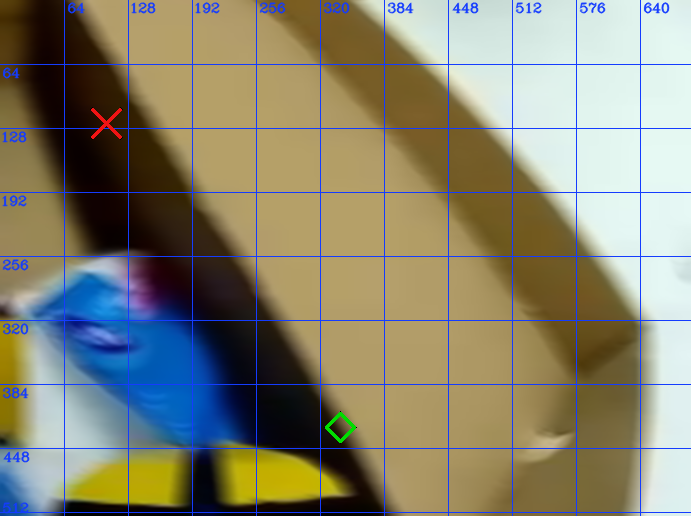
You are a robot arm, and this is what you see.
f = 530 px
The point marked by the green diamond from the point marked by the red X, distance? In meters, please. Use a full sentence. The estimated distance from the point marked by the red X to the point marked by the green diamond is 0.136 meters.
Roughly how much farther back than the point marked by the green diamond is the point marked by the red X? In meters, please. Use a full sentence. The depth of the point marked by the red X exceeds that of the point marked by the green diamond by 0.064 meters.
